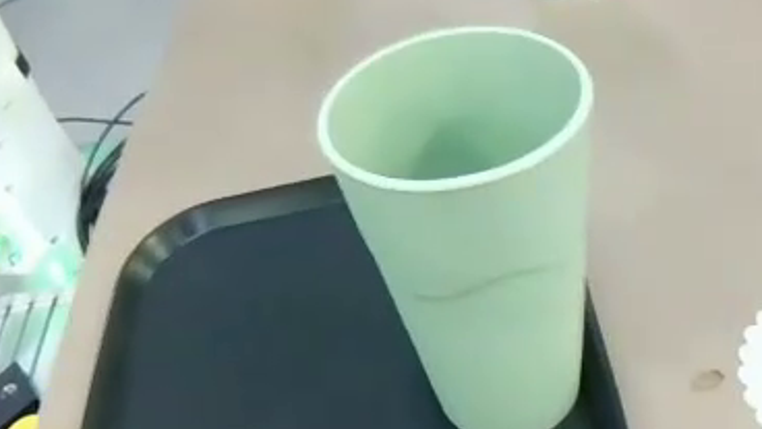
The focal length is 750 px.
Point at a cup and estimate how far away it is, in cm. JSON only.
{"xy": [479, 229], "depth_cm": 21.0}
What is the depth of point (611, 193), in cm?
41.5
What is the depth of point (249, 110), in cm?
54.5
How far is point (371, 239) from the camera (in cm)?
23.3
